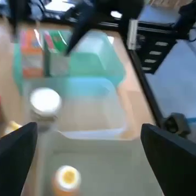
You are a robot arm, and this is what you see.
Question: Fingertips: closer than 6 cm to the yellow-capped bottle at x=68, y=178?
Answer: No

